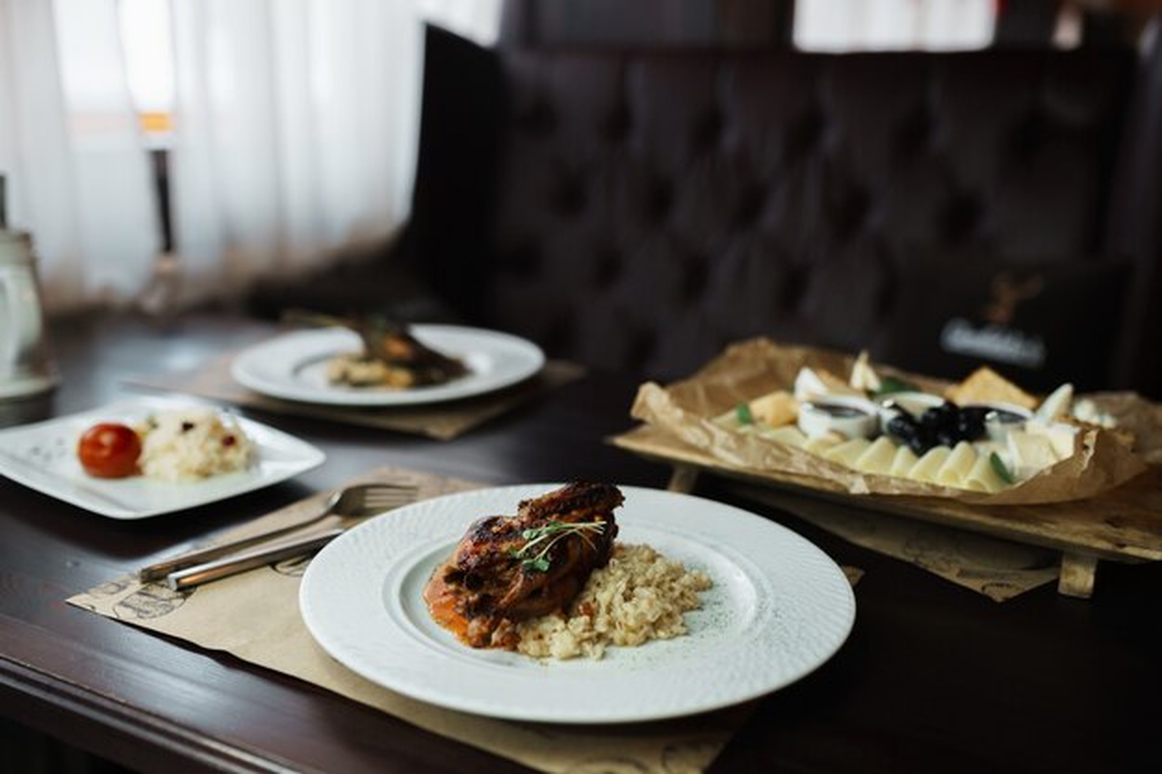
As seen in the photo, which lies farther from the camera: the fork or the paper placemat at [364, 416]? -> The paper placemat is further.
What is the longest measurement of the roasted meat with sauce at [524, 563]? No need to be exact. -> Around 5 in long.
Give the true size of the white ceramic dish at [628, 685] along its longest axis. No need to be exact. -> Roughly 11 in at its longest.
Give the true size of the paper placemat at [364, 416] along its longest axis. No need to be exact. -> That's around 14 in.
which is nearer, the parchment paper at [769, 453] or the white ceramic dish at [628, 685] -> The white ceramic dish, by the look of it.
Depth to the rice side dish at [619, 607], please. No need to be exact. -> It's 36 in away.
